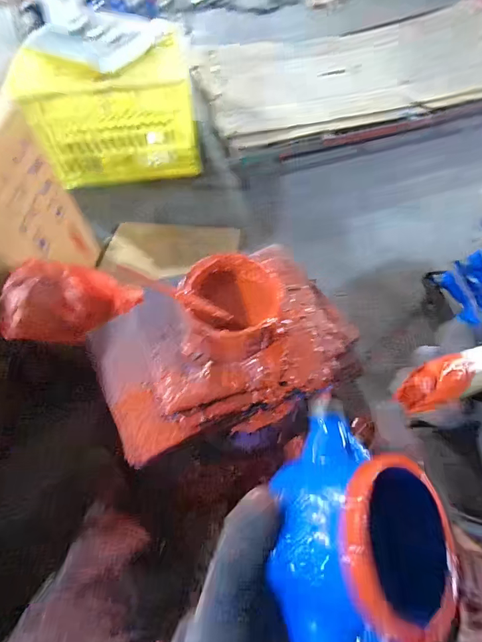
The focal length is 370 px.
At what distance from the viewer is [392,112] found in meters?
1.26

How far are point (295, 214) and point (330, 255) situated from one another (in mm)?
190

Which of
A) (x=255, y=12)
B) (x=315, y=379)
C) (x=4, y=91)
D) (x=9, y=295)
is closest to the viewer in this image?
(x=315, y=379)

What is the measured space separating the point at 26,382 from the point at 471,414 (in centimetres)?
87.0

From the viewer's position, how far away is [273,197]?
1.27 m

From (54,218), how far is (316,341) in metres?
0.76

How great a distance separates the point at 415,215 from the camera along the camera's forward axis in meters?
1.26

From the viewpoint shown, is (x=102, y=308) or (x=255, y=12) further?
(x=255, y=12)

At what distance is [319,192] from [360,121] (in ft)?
0.86

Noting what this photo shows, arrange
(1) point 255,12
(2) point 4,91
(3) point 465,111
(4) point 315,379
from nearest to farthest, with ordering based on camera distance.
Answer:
1. (4) point 315,379
2. (2) point 4,91
3. (3) point 465,111
4. (1) point 255,12

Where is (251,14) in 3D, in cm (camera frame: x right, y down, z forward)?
(5.6, -165.8, 202.4)

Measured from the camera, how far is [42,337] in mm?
700

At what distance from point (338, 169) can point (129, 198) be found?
72.4cm

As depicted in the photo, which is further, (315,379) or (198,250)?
(198,250)

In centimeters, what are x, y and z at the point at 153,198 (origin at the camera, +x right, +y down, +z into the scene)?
(-29.5, -41.4, 126.6)

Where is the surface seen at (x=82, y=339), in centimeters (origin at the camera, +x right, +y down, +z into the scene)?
(-30.2, 3.5, 71.6)

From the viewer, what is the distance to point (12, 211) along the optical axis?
29.55 inches

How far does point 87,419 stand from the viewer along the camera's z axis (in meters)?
0.98

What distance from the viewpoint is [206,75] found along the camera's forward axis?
1459 millimetres

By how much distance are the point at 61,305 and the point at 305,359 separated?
1.529 ft

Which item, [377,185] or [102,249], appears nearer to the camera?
[102,249]

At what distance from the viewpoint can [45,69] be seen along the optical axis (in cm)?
111.0

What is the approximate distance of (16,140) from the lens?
741 mm
